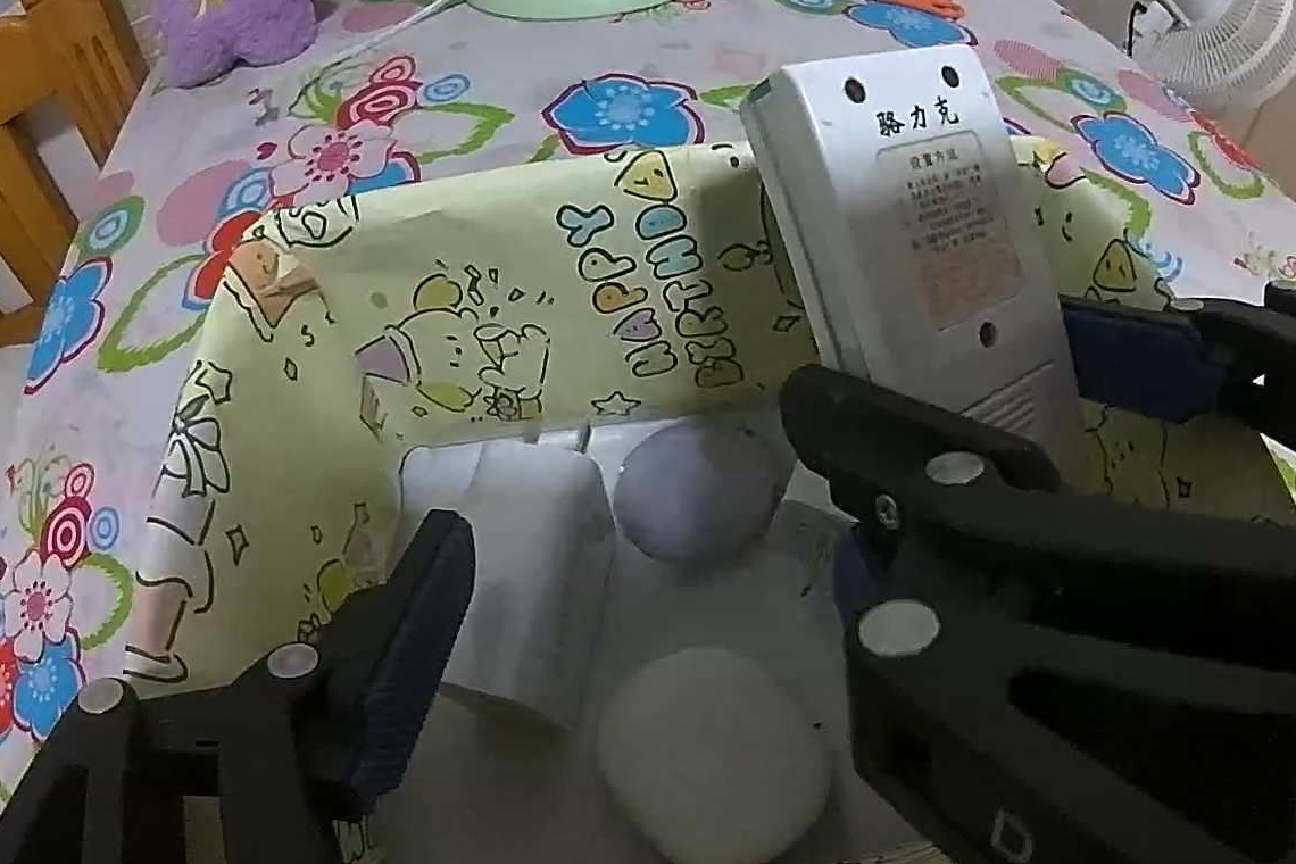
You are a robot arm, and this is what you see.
If an outpainting tool extended the scene outward past the greyish ball @ (698, 492), away from the remote @ (913, 233), which border would grow, left or right?
Left.
If your eyes travel down the frame, which of the greyish ball @ (698, 492) or the remote @ (913, 233) is the final one they meet?
The greyish ball.
Were the wrist camera rolled upside down about its lens axis, would the greyish ball @ (698, 492) show up to the left or right of the remote @ (913, 233)?
Right.
